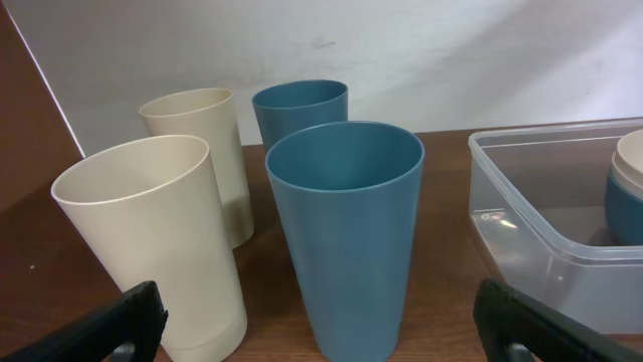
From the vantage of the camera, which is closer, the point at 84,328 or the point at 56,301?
the point at 84,328

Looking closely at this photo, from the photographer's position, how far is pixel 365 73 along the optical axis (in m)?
0.569

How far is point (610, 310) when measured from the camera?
231mm

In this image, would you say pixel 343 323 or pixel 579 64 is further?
pixel 579 64

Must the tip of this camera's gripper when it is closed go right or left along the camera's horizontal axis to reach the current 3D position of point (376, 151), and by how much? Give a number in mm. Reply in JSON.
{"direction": "right", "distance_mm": 38}

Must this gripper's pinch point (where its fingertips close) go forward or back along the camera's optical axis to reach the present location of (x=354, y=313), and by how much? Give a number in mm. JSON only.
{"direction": "forward", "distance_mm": 111}

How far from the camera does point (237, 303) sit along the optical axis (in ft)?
0.853

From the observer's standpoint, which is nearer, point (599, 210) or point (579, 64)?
point (599, 210)

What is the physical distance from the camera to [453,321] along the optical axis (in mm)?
272

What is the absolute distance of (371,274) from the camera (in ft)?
0.611

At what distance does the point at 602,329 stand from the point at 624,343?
0.015 metres

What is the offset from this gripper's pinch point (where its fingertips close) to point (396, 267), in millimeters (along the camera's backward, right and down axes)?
(-99, 45, 18)

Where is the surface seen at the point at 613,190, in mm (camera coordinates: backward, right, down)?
(-301, 271, 8)

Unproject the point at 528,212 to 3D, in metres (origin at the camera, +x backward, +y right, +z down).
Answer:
(-0.235, 0.150, 0.022)

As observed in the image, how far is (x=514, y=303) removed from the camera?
0.078 metres

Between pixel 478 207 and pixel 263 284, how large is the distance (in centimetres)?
23.9

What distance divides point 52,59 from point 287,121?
1.861ft

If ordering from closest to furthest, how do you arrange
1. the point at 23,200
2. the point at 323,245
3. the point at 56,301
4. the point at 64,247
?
1. the point at 323,245
2. the point at 56,301
3. the point at 64,247
4. the point at 23,200

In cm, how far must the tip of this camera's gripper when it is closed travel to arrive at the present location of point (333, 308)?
12.1

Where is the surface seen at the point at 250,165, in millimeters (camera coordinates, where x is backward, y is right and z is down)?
(-569, -125, -28)

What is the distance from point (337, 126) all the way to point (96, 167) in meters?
0.168

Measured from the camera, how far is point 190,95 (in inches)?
13.98

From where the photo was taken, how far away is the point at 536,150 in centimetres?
34.4

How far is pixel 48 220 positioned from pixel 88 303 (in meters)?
0.232

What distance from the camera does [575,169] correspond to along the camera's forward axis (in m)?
0.354

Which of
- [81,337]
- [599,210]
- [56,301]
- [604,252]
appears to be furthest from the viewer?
[599,210]

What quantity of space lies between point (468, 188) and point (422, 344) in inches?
9.69
